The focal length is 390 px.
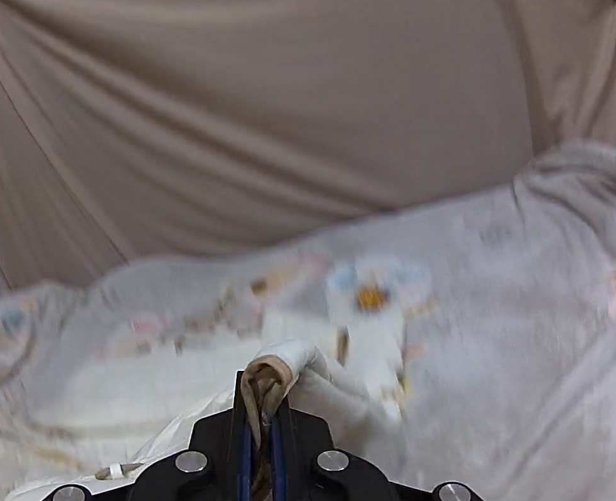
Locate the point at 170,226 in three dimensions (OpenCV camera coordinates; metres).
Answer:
(-0.302, -0.057, 0.834)

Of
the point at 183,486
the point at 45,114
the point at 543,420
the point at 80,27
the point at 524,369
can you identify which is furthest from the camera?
the point at 45,114

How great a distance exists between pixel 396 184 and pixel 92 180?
2.148 ft

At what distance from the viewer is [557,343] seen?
0.384 meters

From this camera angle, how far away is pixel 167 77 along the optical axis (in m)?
0.645

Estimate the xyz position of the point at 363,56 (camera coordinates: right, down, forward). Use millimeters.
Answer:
(102, -332, 613)

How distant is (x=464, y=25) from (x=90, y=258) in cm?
98.0

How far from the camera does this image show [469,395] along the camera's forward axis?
1.209ft

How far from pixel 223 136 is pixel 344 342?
0.431m

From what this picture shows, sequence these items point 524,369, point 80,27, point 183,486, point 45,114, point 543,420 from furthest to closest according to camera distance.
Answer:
point 45,114, point 80,27, point 524,369, point 543,420, point 183,486

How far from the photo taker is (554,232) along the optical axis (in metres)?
0.535

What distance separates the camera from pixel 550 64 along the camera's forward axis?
53.7 cm

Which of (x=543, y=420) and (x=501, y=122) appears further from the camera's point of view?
(x=501, y=122)

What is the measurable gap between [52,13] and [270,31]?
462 millimetres

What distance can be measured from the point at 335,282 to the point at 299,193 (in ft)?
0.706

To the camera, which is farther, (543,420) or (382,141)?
(382,141)

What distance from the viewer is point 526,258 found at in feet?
1.729

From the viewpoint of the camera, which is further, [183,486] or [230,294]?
[230,294]

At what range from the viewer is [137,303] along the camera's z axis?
0.789 meters

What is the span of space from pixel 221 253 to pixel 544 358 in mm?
678

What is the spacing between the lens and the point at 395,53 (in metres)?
0.606

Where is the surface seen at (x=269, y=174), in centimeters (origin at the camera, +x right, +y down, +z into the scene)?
(-7.2, -14.7, 74.2)

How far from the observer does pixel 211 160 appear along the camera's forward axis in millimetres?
730
